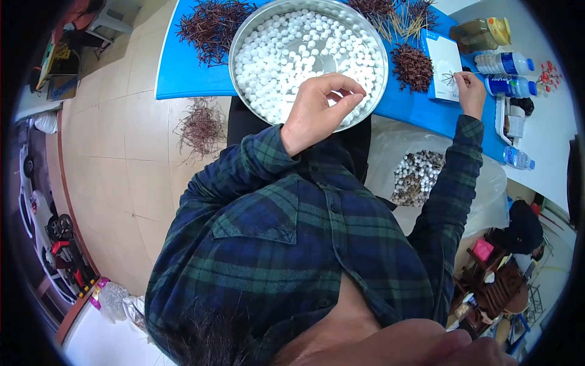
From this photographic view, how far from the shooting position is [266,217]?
18.5 cm

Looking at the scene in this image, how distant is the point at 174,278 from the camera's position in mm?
136

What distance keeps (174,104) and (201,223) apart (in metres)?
1.134

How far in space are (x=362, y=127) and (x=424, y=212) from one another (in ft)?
0.992

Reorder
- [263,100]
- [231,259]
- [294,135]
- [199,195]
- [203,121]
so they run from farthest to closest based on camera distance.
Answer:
1. [203,121]
2. [263,100]
3. [199,195]
4. [294,135]
5. [231,259]

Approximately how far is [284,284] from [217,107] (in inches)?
41.95

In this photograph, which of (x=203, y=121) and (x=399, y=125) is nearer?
(x=399, y=125)

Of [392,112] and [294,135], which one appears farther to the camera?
[392,112]

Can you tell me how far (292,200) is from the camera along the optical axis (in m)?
0.200

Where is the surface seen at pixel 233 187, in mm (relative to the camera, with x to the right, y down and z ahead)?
(-94, 7, 270)

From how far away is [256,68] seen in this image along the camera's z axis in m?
0.289

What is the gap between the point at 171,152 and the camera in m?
1.022

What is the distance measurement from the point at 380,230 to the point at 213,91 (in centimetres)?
38.0

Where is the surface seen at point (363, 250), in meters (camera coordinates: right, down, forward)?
(0.072, 0.072, 0.184)

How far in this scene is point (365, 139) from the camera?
1.695ft

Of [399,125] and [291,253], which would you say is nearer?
[291,253]

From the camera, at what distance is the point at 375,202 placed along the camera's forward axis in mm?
226

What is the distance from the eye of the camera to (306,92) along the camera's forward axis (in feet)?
0.668

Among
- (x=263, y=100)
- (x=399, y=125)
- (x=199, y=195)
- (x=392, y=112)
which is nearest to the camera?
(x=199, y=195)

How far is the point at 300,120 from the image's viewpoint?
214mm

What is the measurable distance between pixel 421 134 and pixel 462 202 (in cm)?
21.8

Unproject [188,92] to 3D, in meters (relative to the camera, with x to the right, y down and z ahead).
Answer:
(-0.229, -0.192, 0.315)

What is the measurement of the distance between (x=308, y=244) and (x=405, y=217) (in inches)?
21.11
